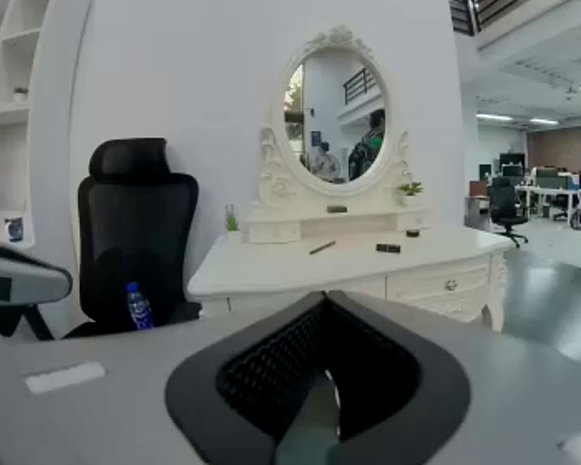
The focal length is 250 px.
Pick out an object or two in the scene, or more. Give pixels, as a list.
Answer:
- oval mirror (331,120)

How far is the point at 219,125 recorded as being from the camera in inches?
36.48

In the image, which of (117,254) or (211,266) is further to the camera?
(117,254)

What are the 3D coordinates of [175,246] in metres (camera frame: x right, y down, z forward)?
(-0.411, 0.060, 0.894)

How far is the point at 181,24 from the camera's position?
79.8 cm

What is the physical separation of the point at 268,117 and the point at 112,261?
80.5 cm

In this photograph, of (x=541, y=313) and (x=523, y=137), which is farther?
(x=523, y=137)

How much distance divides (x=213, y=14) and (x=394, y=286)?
4.034 feet

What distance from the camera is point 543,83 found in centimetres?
225.2

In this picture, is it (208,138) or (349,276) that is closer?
(349,276)

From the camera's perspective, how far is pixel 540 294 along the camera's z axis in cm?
161.4

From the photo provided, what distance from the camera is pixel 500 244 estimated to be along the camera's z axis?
26.04 inches

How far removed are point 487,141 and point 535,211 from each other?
6.761 ft

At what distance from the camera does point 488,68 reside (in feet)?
7.295

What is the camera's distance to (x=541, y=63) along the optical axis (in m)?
1.867

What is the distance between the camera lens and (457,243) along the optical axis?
2.380 feet

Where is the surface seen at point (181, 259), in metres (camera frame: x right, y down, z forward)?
(-0.387, 0.106, 0.900)

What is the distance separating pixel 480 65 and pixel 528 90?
1564 mm
